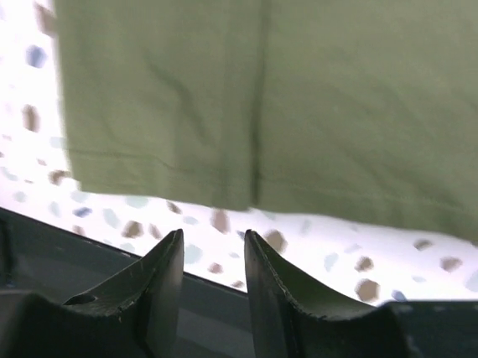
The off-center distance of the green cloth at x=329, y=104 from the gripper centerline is sixty-five millimetres right.
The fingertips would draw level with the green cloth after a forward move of seventy-eight millimetres.
